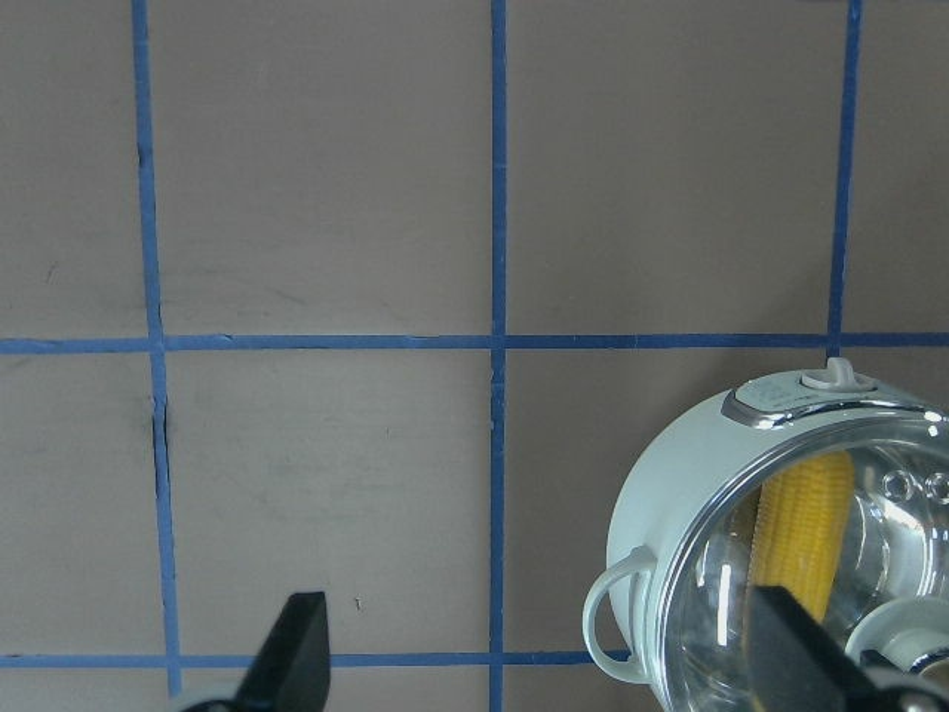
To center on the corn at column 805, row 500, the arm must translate right.
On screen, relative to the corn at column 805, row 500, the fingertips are lower.
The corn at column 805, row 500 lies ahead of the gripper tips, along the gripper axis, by 0.242 metres.
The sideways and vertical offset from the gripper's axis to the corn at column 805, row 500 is 0.182 metres right and 0.053 metres down.
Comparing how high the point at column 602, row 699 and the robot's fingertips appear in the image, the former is lower.
